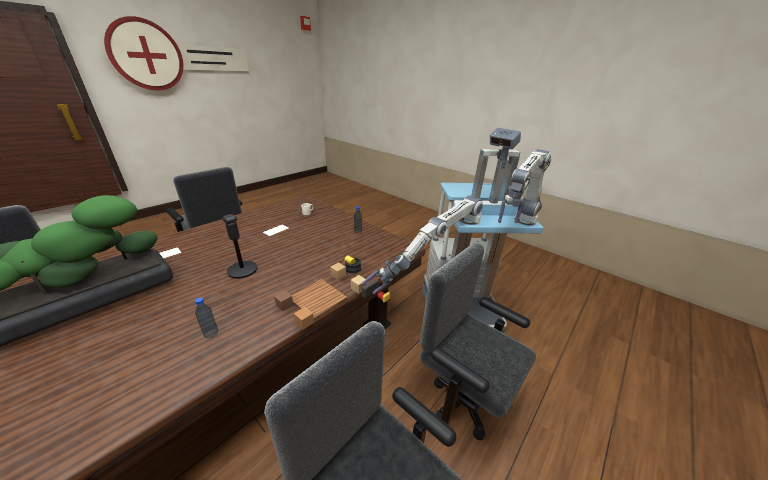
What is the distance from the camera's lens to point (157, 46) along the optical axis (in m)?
3.501

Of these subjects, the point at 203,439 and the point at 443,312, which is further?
the point at 203,439

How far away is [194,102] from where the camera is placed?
4087 millimetres

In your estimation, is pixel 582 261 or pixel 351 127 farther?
pixel 351 127

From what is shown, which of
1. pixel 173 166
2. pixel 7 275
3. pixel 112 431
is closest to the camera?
pixel 112 431

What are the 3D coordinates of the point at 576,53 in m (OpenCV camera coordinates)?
(1.887, -1.828, 2.887)

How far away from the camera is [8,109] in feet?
9.492

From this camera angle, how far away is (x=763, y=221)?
2466 millimetres

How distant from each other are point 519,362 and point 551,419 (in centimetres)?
61.6

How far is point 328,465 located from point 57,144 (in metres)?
4.362

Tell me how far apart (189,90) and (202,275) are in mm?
3450

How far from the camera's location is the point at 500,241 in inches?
84.85

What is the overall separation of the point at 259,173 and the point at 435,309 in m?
4.649

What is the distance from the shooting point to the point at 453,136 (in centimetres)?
405.5

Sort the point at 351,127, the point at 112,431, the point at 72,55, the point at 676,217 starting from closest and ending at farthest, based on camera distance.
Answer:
1. the point at 112,431
2. the point at 676,217
3. the point at 72,55
4. the point at 351,127

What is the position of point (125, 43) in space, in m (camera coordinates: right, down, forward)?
(-2.895, -2.201, 3.299)

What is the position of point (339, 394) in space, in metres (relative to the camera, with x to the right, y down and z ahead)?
(-0.157, 0.546, 1.042)

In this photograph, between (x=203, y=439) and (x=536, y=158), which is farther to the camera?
(x=203, y=439)

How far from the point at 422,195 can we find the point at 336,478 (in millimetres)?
4033

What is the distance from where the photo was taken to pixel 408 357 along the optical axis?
2272 millimetres

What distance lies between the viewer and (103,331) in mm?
1447

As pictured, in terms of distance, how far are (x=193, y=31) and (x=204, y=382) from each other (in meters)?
4.512

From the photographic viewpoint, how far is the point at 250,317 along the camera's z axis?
156.3 cm
